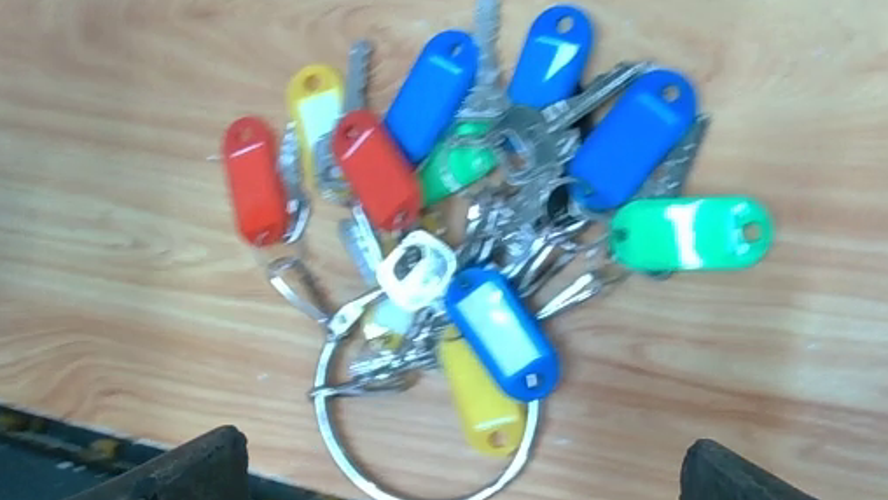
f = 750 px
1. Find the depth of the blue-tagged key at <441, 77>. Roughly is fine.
25 cm.
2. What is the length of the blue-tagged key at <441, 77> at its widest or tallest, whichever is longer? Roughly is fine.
4 cm.
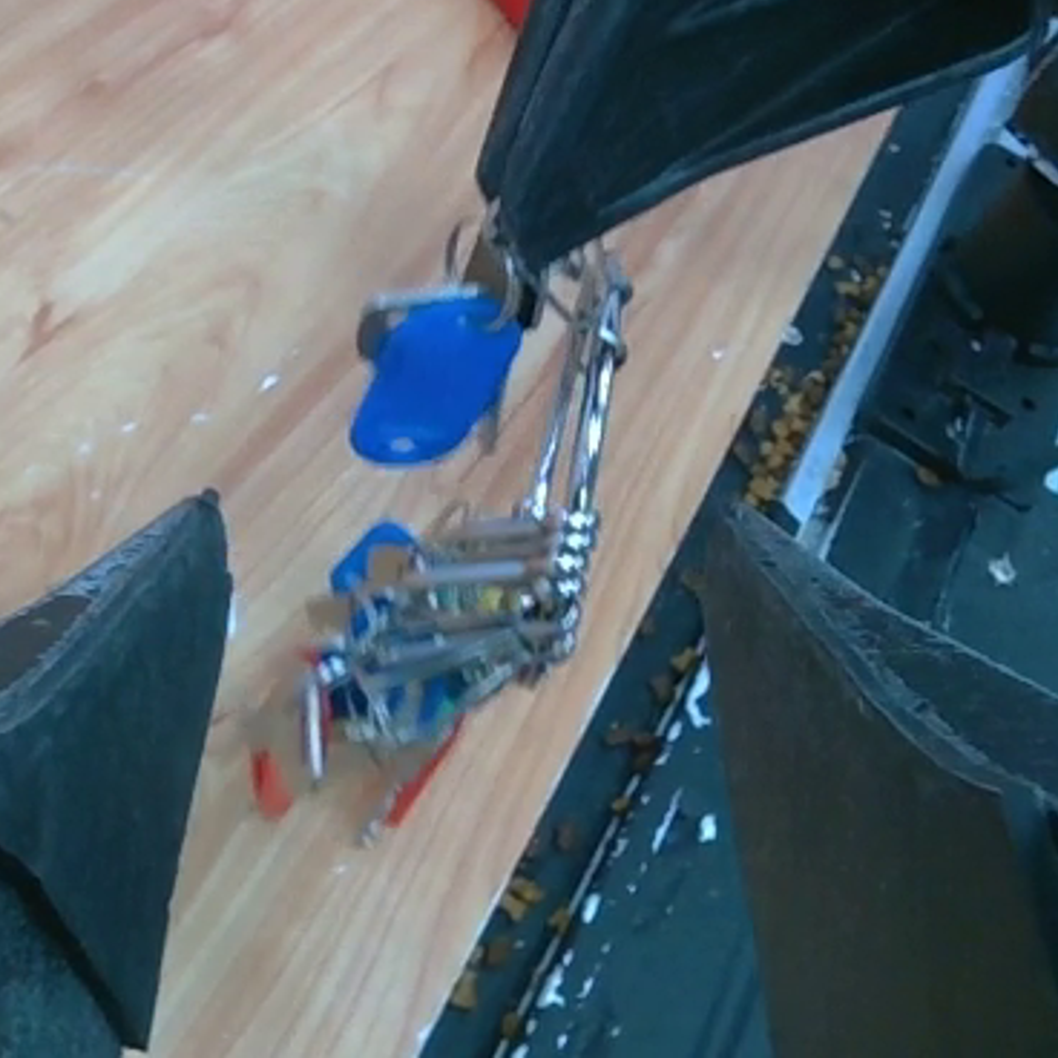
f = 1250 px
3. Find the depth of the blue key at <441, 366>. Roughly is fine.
20 cm.
